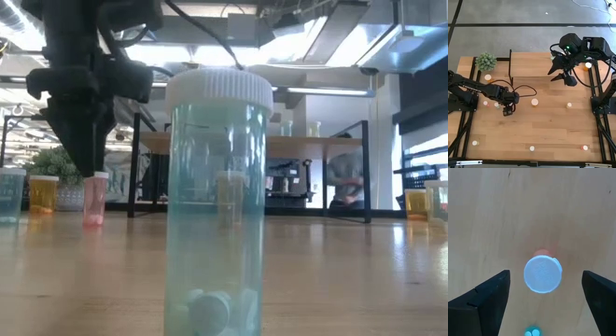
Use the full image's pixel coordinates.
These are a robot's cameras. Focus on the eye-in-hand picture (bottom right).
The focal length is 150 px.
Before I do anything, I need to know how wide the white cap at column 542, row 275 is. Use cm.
2.7cm
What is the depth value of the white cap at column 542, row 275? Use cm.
10.1cm
